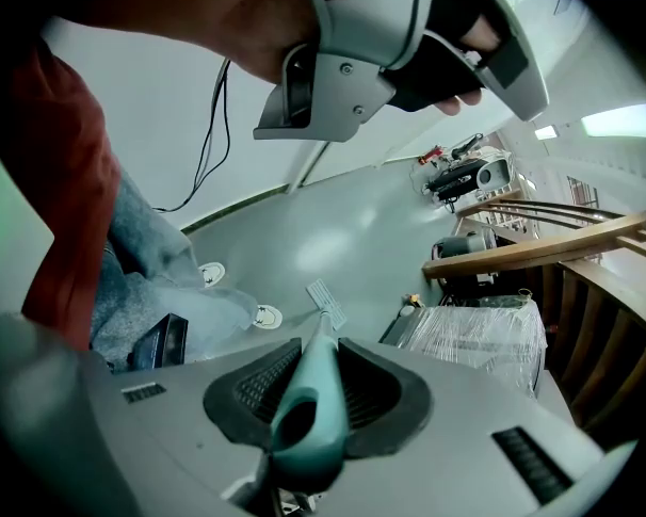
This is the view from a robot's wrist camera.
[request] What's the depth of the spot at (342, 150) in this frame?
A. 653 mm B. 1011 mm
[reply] B
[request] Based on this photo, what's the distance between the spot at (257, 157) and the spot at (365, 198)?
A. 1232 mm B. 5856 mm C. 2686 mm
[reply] A
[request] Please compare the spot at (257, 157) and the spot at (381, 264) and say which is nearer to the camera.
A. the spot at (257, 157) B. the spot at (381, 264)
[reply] A
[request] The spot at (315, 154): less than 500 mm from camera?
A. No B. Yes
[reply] A
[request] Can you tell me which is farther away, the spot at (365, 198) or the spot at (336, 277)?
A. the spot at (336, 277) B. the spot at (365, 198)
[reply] B
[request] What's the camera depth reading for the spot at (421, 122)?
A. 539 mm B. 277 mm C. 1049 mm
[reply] C
